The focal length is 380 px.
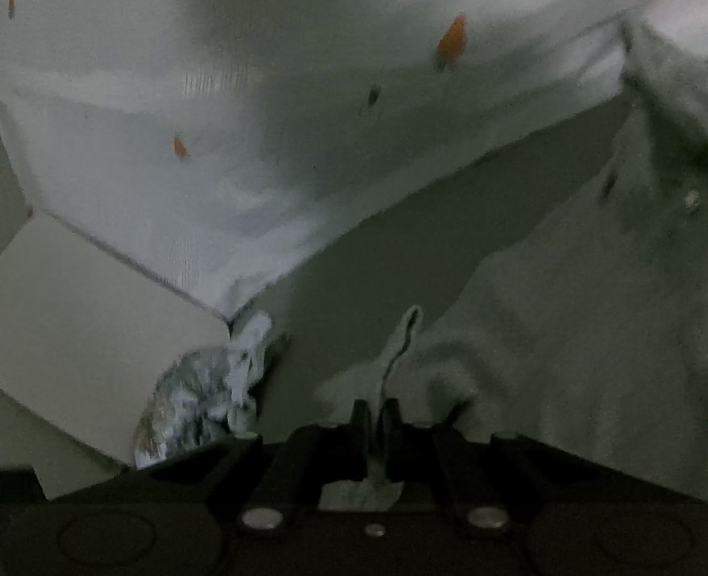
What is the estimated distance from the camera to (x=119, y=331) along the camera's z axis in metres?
0.764

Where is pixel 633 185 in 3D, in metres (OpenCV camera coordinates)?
(0.225, -0.089, 0.245)

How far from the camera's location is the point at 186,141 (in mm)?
525

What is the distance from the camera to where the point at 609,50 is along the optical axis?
0.285m

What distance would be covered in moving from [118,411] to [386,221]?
683 mm

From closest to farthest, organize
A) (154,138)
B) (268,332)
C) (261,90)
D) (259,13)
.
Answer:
(259,13)
(261,90)
(154,138)
(268,332)

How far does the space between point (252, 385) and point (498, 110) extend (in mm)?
525

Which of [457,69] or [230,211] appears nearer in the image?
[457,69]

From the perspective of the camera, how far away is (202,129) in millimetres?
499

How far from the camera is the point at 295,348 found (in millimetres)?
570

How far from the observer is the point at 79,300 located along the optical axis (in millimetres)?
741

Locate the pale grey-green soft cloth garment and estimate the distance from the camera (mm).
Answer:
(603,342), 207 mm

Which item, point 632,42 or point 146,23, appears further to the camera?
point 146,23

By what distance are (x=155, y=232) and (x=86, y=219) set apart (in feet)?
0.747

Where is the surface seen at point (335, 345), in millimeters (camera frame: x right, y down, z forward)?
(-24, 73, 485)

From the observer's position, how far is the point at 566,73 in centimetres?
32.1

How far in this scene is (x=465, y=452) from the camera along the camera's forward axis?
0.258 feet

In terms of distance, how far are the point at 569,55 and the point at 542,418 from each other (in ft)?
1.188
